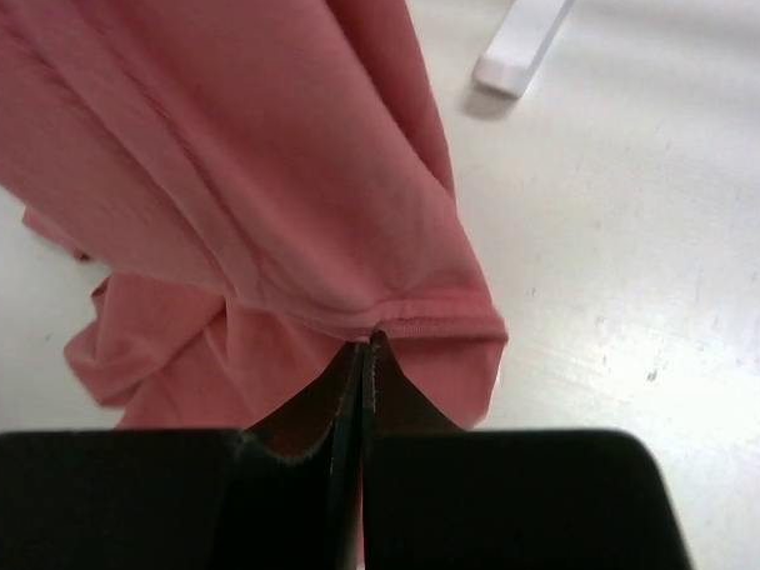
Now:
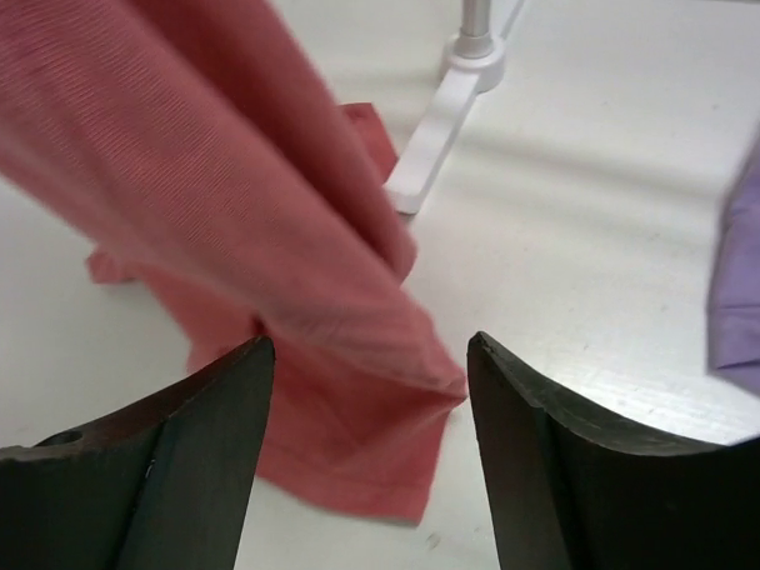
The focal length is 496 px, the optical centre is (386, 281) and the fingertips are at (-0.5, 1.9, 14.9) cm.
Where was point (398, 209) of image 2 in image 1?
[497, 85]
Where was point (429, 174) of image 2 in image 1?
[540, 44]
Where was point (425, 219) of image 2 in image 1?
[530, 102]
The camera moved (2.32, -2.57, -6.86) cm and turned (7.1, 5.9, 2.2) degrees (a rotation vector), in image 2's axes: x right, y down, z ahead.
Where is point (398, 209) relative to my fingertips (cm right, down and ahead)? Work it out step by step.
In image 1: (497, 85)
Lens distortion: small
Corrected for the turn = (497, 85) rotated by (-7.1, -5.9, -2.2) degrees = (435, 153)
Shift in y = 153 - 209 = -56 px
Pixels from centre = 153 - 281 = -128 px
Depth = (focal length * move down - pixels from centre * move ahead) / shift = (496 * (-2.57) - (-128) * (-6.86)) / (-56) = (-1274.72 - 878.08) / (-56) = -2152.8 / (-56) = 38.4 cm
Right of the camera = (x - centre x) * depth / focal length = (398 - 386) * 38.4 / 496 = 0.9 cm
Down from the camera = (y - centre y) * depth / focal length = (209 - 281) * 38.4 / 496 = -5.6 cm
Offset = (right, down, depth) - fingertips = (0.9, -5.6, 38.4) - (-0.5, 1.9, 14.9) = (1.4, -7.5, 23.5) cm
Would the fingertips close on that exact spot? no
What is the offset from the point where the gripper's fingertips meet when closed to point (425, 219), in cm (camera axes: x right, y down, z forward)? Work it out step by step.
In image 1: (530, 102)
Lens distortion: small
Corrected for the turn = (530, 102) rotated by (-7.1, -5.9, -2.2) degrees = (467, 168)
Shift in y = 168 - 219 = -51 px
Pixels from centre = 168 - 281 = -113 px
Depth = (focal length * move down - pixels from centre * move ahead) / shift = (496 * (-2.57) - (-113) * (-6.86)) / (-51) = (-1274.72 - 775.18) / (-51) = -2049.9 / (-51) = 40.2 cm
Right of the camera = (x - centre x) * depth / focal length = (425 - 386) * 40.2 / 496 = 3.2 cm
Down from the camera = (y - centre y) * depth / focal length = (219 - 281) * 40.2 / 496 = -5.0 cm
Offset = (right, down, depth) - fingertips = (3.2, -5.0, 40.2) - (-0.5, 1.9, 14.9) = (3.7, -6.9, 25.3) cm
Would the fingertips close on that exact spot? no
